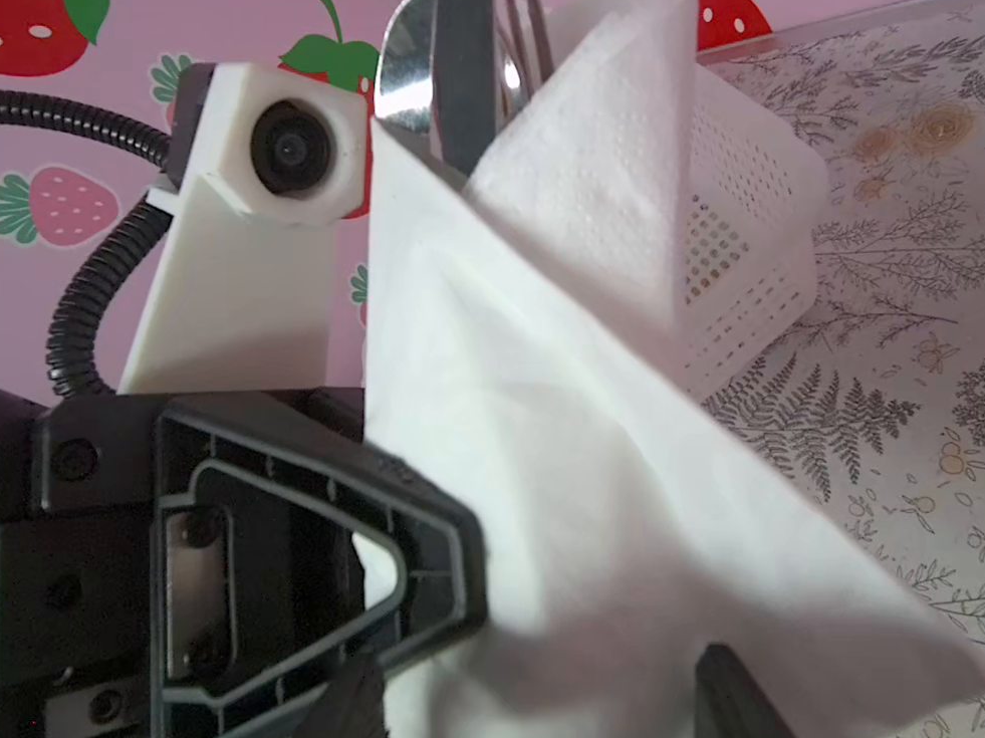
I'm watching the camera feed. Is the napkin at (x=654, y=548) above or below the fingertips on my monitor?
Above.
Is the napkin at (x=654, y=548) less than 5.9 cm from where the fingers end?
Yes.
